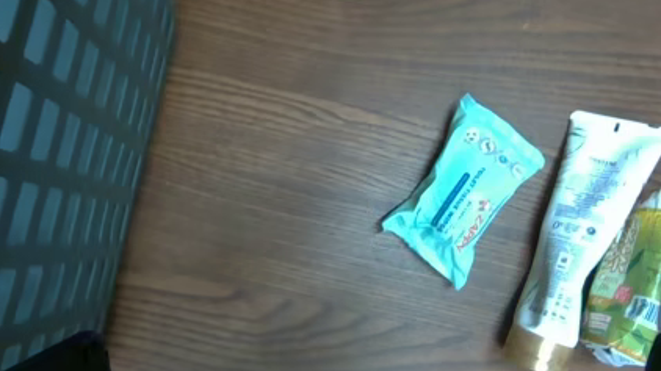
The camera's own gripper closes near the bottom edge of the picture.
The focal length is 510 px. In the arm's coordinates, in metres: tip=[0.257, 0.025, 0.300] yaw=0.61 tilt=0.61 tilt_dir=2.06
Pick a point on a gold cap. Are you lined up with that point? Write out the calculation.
Gold cap: at (534, 352)
Spot straight below the gripper: (330, 280)
Gap right in the picture ≈ 0.147 m
Gap up in the picture ≈ -0.048 m
Picture right, in the arm's axes = (cos(yaw), sin(yaw)) = (cos(0.61), sin(0.61)) = (0.820, 0.573)
Picture up, in the arm's axes = (-sin(yaw), cos(yaw)) = (-0.573, 0.820)
Move = gap right * picture right + gap up * picture up = 0.147 * (0.820, 0.573) + (-0.048) * (-0.573, 0.820) = (0.148, 0.045) m
Goal = tip + move = (0.257, 0.025) + (0.148, 0.045) = (0.405, 0.070) m
Length of the move = sqrt(0.148^2 + 0.045^2) = 0.155 m
Lined up (within 0.02 m)? 0.155 >= 0.02, so no
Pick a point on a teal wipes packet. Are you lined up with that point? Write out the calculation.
Teal wipes packet: at (489, 162)
Spot straight below the gripper: (330, 280)
Gap right in the picture ≈ 0.119 m
Gap up in the picture ≈ 0.094 m
Picture right, in the arm's axes = (cos(yaw), sin(yaw)) = (cos(0.61), sin(0.61)) = (0.820, 0.573)
Picture up, in the arm's axes = (-sin(yaw), cos(yaw)) = (-0.573, 0.820)
Move = gap right * picture right + gap up * picture up = 0.119 * (0.820, 0.573) + 0.094 * (-0.573, 0.820) = (0.044, 0.145) m
Goal = tip + move = (0.257, 0.025) + (0.044, 0.145) = (0.301, 0.170) m
Length of the move = sqrt(0.044^2 + 0.145^2) = 0.152 m
Lined up (within 0.02 m)? 0.152 >= 0.02, so no
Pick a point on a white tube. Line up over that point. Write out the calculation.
White tube: at (614, 147)
Spot straight below the gripper: (330, 280)
Gap right in the picture ≈ 0.223 m
Gap up in the picture ≈ 0.108 m
Picture right, in the arm's axes = (cos(yaw), sin(yaw)) = (cos(0.61), sin(0.61)) = (0.820, 0.573)
Picture up, in the arm's axes = (-sin(yaw), cos(yaw)) = (-0.573, 0.820)
Move = gap right * picture right + gap up * picture up = 0.223 * (0.820, 0.573) + 0.108 * (-0.573, 0.820) = (0.121, 0.216) m
Goal = tip + move = (0.257, 0.025) + (0.121, 0.216) = (0.378, 0.241) m
Length of the move = sqrt(0.121^2 + 0.216^2) = 0.248 m
Lined up before the move (within 0.02 m)? 0.248 >= 0.02, so no
